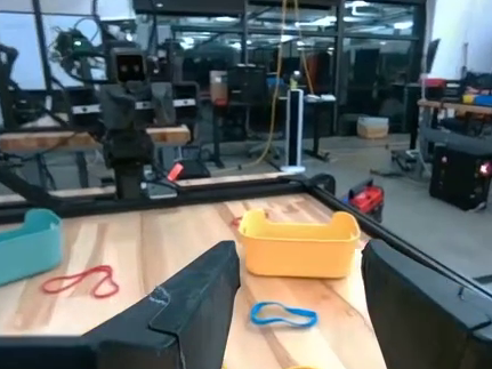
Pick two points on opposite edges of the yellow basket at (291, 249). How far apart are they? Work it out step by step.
Actual size: about 14.1 cm
Opposite edges: (242, 241), (356, 246)
Apparent size = sqrt((356 - 242)^2 + (246 - 241)^2) = 114 px
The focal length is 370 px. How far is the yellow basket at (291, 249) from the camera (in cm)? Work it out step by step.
Distance from the camera = focal length * actual size / apparent size = 370 * 14.1 / 114 = 45.8 cm
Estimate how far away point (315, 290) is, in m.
0.451
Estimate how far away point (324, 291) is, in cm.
45.2
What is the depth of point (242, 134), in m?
4.778
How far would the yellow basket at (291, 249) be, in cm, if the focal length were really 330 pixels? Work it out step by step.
Distance from the camera = focal length * actual size / apparent size = 330 * 14.1 / 114 = 40.8 cm
